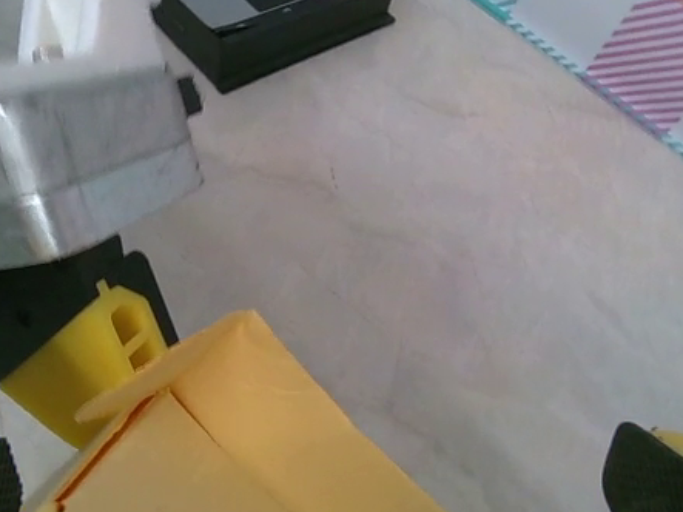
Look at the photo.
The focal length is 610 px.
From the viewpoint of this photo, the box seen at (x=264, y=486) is 6 in away.
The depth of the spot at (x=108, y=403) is 5 in.
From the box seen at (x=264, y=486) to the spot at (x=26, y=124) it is 4 in.
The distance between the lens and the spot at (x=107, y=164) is 4 in.
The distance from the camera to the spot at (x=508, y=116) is 19 in.
